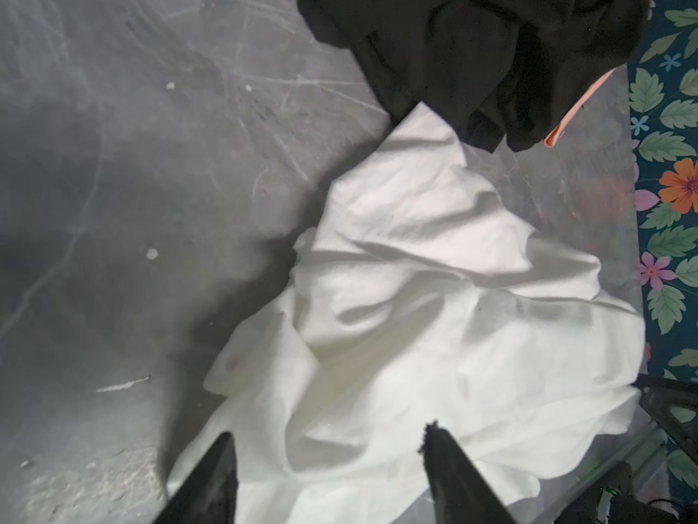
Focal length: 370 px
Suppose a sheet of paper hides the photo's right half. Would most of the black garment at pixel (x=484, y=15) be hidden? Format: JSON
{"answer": "yes"}
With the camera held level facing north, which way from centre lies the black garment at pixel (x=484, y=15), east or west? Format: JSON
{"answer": "east"}
